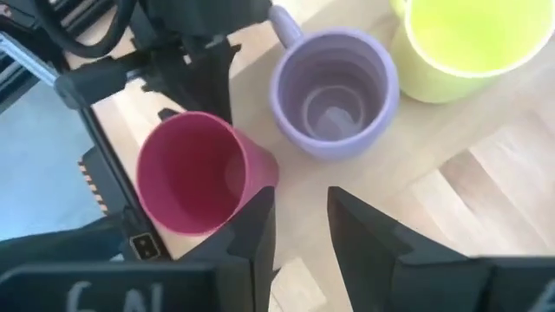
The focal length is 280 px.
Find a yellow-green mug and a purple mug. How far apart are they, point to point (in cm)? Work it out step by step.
Yellow-green mug: at (465, 40), depth ≈ 26.6 cm
Purple mug: at (334, 87), depth ≈ 28.5 cm
Offset across the image ≈ 12.8 cm
Depth offset = 28.5 - 26.6 = 1.9 cm
Distance = √(offset across the image² + depth offset²) = √(12.8² + 1.9²) = 12.9 cm
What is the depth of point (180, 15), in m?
0.191
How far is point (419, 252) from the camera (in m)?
0.060
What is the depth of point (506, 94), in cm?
25.8
